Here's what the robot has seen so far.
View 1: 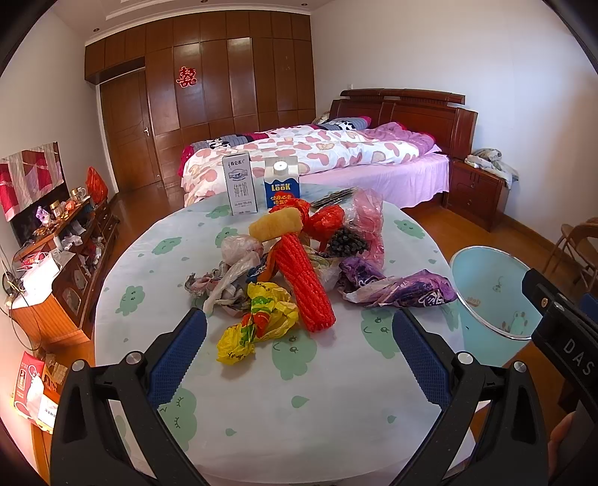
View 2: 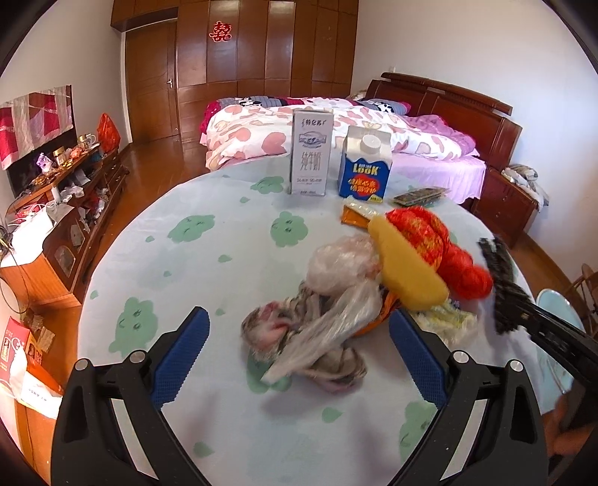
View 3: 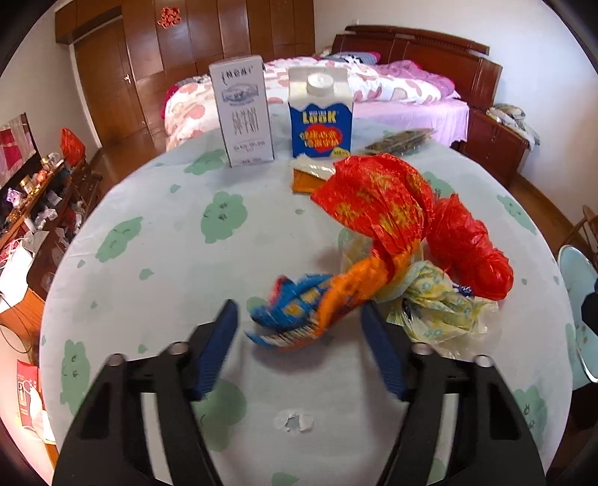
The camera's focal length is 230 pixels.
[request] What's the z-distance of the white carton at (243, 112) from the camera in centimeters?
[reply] 21.2 centimeters
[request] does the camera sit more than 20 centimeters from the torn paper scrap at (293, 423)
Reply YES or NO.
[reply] NO
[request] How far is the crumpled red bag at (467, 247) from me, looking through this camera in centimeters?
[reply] 12.4 centimeters
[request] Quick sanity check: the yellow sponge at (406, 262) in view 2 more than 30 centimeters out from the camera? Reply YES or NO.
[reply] NO
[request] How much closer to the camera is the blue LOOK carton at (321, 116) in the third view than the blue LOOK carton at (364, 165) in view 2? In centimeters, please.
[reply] 8.8 centimeters
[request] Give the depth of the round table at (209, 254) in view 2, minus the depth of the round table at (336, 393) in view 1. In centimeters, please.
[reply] 7.1 centimeters
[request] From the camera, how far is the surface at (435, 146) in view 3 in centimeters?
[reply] 26.3 centimeters
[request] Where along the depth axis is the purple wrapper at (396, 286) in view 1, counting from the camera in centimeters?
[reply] 22.5 centimeters
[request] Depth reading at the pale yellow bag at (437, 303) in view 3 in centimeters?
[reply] 10.3 centimeters
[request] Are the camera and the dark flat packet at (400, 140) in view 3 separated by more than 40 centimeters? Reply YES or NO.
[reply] NO
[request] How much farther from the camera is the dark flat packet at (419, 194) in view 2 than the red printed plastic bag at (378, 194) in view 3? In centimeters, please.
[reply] 23.3 centimeters
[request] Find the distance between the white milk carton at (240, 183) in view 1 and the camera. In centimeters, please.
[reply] 44.6 centimeters
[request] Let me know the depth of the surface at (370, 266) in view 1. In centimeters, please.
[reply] 25.3 centimeters
